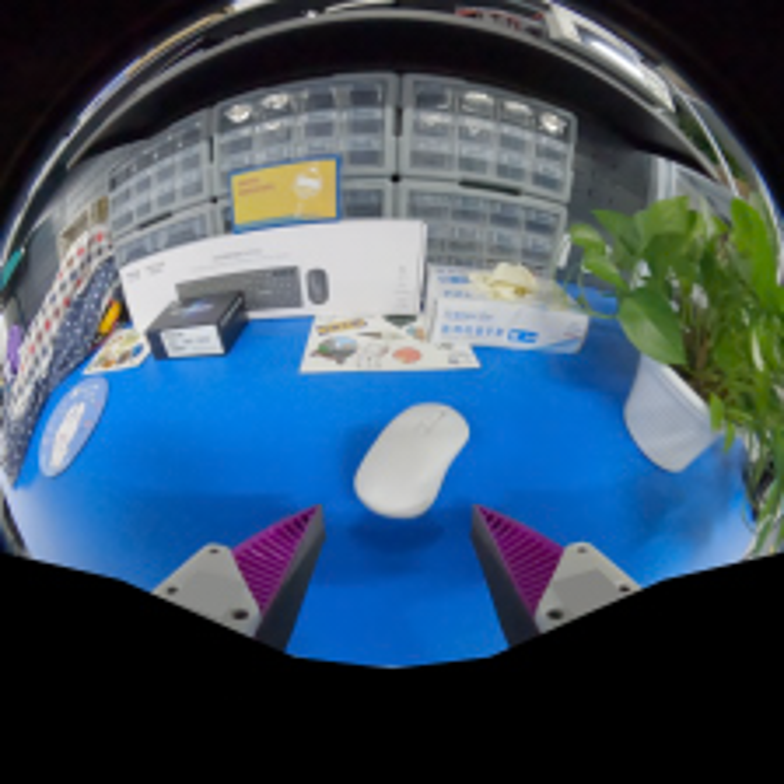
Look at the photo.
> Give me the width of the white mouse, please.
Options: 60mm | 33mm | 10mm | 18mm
60mm
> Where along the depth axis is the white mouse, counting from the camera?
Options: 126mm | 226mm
226mm
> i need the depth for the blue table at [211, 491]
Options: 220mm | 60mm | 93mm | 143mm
220mm
